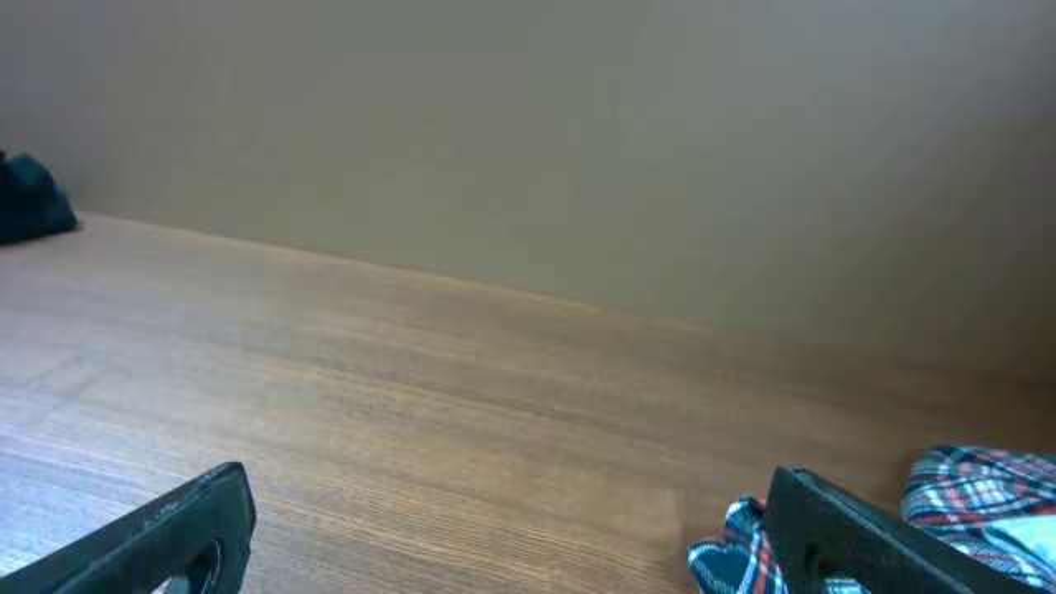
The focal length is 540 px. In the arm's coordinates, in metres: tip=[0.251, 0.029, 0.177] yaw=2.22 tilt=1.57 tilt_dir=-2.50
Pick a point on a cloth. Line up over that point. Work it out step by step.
Cloth: pixel (977, 487)
Going straight down, the gripper lands: below the picture
Error right in the picture ≈ 0.307 m
Error up in the picture ≈ 0.185 m
Picture right, in the arm's axes = (cos(yaw), sin(yaw)) = (cos(2.22), sin(2.22)) = (-0.605, 0.797)
Picture up, in the arm's axes = (-sin(yaw), cos(yaw)) = (-0.797, -0.605)
Move = error right * picture right + error up * picture up = 0.307 * (-0.605, 0.797) + 0.185 * (-0.797, -0.605) = (-0.333, 0.133) m
New position = tip + move = (0.251, 0.029) + (-0.333, 0.133) = (-0.082, 0.162) m
Length of the move = sqrt((-0.333)^2 + 0.133^2) = 0.359 m
Already lined up (within 0.02 m)? 0.359 >= 0.02, so no
